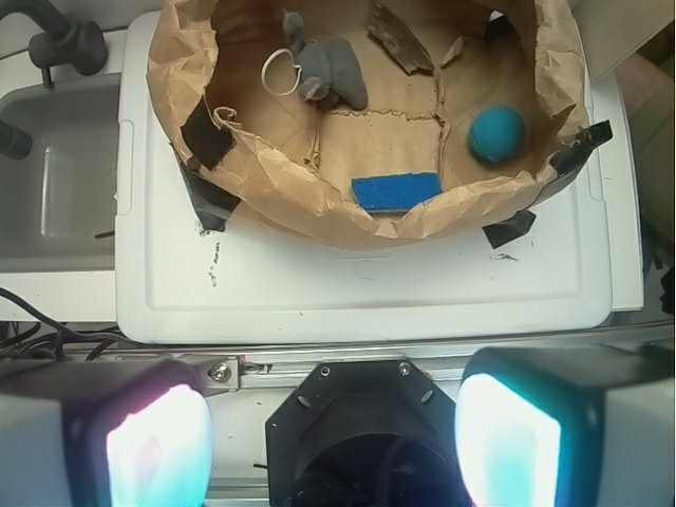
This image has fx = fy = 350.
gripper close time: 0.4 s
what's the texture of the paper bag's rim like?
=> It's crumpled and wrinkled.
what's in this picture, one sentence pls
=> An open brown paper bag on a white plastic surface holds a blue ball, a blue block, a grey plush toy and a brown, wood-like piece, with a gripper in the foreground.
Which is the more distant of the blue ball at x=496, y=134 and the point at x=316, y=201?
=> blue ball
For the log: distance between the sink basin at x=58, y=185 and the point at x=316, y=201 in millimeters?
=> 336
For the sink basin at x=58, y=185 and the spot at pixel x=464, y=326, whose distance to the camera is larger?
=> sink basin at x=58, y=185
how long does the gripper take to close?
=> 0.4 s
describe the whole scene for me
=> A crumpled brown paper bag with a few small items inside sits on a white plastic lid-like surface, with black tape at its edges. A grey sink with a dark faucet is on the left, and part of a person seems to be at the right edge. Two brightly lit gripper fingers and a black bracket fill the bottom of the frame.
